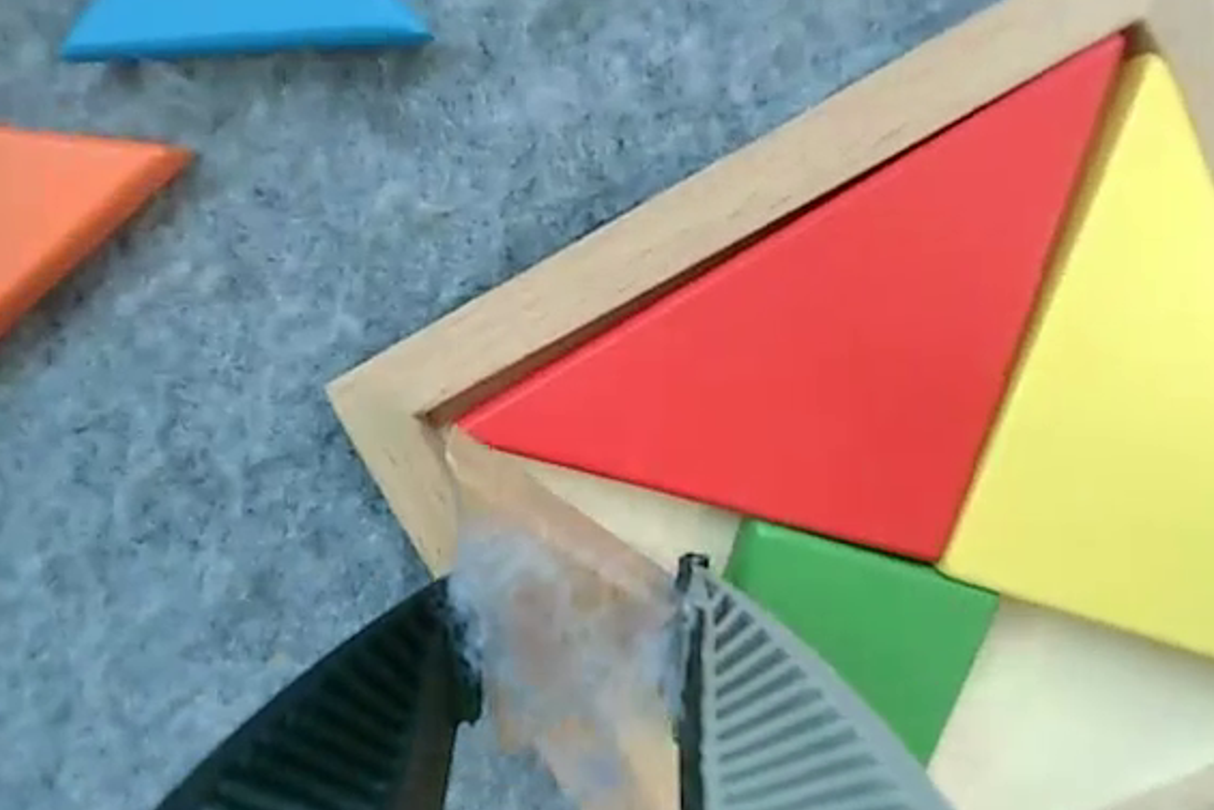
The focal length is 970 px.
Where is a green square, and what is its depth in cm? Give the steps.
Pixel: (873, 626)
Opposite edges: (724, 571), (965, 680)
Size in the image = sqrt((965 - 724)**2 + (680 - 571)**2) = 265 px
Physical size ~ 3.5 cm
Depth = focal length * physical size / size in the image = 970 * 3.5 / 265 = 12.8 cm
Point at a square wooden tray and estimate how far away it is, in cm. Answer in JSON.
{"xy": [583, 284], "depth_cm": 12.5}
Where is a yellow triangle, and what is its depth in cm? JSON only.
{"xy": [1131, 405], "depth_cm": 12.3}
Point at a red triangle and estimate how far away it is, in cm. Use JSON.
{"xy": [841, 359], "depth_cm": 12.4}
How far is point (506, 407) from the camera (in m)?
0.128
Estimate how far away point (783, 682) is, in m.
0.103
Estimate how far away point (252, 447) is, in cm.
14.0
